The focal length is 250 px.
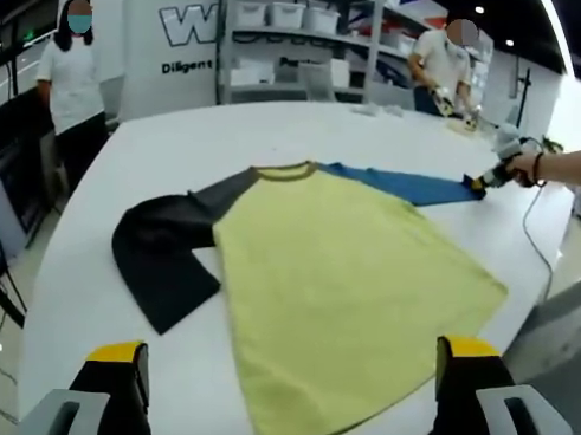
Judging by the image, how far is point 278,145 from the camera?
0.60m

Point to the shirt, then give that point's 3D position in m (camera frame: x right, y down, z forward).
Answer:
[346,287], at (0.062, 0.078, 0.267)

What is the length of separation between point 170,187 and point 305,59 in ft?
9.17

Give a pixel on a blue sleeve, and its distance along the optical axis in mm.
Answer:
[411,184], 486 mm

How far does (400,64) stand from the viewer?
2917mm

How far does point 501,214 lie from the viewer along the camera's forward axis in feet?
1.46

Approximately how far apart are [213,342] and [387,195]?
1.220 feet

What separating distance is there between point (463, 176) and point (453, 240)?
362 millimetres

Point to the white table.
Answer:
(133,145)

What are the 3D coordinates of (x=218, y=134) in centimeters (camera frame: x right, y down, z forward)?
(-20.6, -24.0, 67.1)

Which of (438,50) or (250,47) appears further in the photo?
(250,47)

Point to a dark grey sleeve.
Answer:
(162, 258)

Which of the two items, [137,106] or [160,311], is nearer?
[160,311]

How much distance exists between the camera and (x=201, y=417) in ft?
0.48

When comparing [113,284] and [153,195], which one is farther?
[153,195]

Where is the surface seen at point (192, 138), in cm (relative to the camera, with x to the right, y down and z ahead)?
(-27.1, -22.0, 63.6)

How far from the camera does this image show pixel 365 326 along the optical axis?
0.23 m

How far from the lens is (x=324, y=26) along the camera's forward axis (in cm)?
182.1

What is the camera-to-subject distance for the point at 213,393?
0.17 meters

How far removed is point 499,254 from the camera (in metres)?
0.33

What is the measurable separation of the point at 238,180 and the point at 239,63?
81.60 inches
